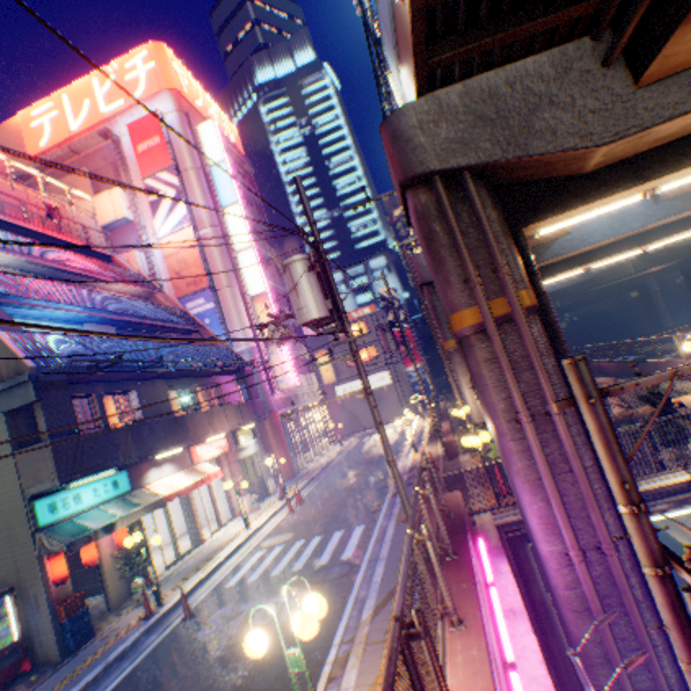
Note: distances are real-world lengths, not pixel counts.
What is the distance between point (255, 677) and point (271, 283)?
37223 millimetres

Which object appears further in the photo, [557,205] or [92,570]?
[92,570]

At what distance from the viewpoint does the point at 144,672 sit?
11172 mm

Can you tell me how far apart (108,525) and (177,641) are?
4.13 metres

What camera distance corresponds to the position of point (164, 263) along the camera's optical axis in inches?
1408

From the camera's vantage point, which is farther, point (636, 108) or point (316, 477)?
point (316, 477)

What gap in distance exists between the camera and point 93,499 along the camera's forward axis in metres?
15.4

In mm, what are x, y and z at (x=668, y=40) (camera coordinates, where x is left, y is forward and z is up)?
(-4833, 8466, 4644)

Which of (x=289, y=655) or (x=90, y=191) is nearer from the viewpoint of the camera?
(x=289, y=655)

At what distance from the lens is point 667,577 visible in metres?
4.94

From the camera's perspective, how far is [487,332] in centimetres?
1033

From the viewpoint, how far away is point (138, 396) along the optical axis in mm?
20140

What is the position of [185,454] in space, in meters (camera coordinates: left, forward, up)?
(6.94, 21.86, -4.68)

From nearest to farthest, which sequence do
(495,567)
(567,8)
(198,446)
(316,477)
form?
1. (567,8)
2. (495,567)
3. (198,446)
4. (316,477)

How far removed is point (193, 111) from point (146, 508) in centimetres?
3306

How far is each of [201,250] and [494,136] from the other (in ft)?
91.6

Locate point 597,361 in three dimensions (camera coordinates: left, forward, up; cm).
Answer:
(-1680, 3792, -105)

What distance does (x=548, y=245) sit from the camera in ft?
76.7

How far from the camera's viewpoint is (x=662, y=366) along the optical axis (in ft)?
89.2

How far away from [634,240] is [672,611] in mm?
22612

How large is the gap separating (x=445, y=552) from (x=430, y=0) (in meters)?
9.01

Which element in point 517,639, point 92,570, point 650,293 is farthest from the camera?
point 650,293

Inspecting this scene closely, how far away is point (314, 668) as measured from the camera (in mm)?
9419
